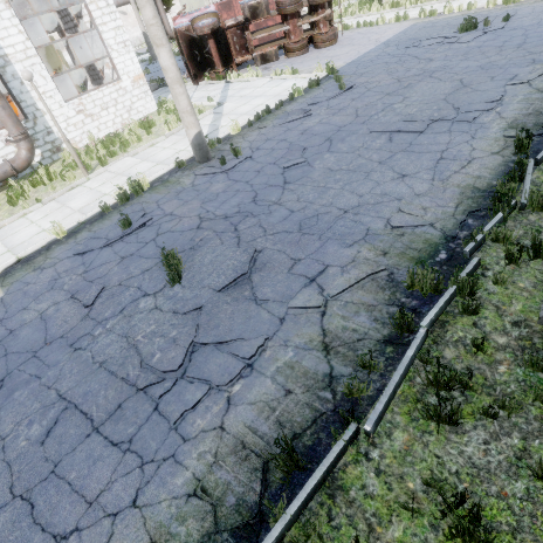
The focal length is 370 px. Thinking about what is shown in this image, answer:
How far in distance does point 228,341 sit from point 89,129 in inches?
607

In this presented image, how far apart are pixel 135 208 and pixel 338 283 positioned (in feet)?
20.7

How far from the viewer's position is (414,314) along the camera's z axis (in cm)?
494

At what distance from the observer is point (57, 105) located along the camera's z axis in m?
15.5

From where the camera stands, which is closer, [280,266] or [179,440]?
[179,440]

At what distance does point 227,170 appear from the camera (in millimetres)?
10170

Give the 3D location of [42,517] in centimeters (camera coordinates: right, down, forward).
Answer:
(-250, 268, 407)

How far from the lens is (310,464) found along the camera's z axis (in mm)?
3586

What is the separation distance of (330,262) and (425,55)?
12157 mm

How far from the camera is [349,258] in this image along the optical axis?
6145 millimetres

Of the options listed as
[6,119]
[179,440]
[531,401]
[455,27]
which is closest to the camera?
[531,401]

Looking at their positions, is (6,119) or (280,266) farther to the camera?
(6,119)

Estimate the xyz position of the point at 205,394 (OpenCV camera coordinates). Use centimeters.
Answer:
(-84, 157, 476)

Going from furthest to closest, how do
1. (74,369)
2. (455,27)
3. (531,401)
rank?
(455,27)
(74,369)
(531,401)

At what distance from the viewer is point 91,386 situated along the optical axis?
17.6 feet

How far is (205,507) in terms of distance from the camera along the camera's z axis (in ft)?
12.3

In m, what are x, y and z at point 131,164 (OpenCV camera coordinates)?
(-4.80, -3.68, 12.77)

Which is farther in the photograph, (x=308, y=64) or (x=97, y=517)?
(x=308, y=64)

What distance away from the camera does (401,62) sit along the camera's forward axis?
46.3 feet

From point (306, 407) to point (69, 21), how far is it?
74.5 feet

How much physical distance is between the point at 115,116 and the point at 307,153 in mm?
11818

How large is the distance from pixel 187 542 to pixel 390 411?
2355 mm

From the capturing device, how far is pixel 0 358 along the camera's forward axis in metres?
6.39
